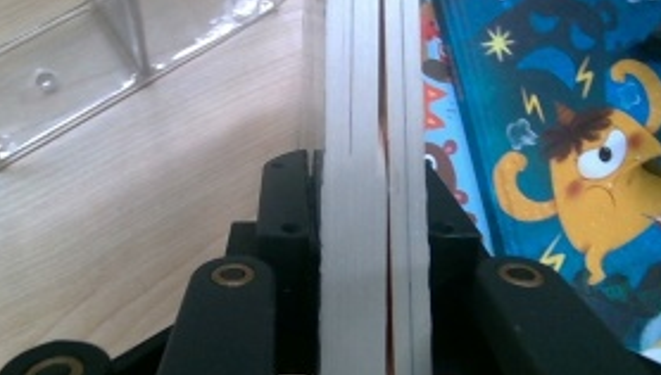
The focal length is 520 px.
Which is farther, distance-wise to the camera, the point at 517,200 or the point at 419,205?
the point at 517,200

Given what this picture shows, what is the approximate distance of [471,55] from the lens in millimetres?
263

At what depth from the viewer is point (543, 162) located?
0.886 feet

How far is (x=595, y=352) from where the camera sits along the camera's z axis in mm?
62

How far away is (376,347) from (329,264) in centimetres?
1.4

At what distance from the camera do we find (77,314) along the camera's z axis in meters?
0.227

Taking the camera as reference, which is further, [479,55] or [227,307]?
[479,55]

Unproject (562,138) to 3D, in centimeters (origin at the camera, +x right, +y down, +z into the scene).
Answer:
(11.8, -2.5, 27.4)

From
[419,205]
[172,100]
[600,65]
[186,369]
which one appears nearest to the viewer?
[186,369]

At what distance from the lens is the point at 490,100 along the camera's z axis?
26.4cm

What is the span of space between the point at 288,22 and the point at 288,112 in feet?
0.156

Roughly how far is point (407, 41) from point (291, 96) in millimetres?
185

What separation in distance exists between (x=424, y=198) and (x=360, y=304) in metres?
0.019

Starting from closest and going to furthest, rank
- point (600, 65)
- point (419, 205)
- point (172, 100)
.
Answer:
point (419, 205) < point (172, 100) < point (600, 65)

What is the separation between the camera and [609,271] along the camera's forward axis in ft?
0.909

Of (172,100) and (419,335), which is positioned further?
(172,100)

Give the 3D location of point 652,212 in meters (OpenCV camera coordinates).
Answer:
(0.171, 0.013, 0.288)

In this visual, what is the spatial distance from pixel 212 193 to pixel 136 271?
0.168ft

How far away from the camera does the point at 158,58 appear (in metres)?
0.245

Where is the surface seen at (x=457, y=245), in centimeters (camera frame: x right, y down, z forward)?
(2.0, 0.9, 8.2)

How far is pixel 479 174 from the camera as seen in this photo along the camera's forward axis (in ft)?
0.867

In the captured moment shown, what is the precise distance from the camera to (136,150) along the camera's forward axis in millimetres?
239

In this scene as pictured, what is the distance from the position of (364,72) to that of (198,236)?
0.184 meters
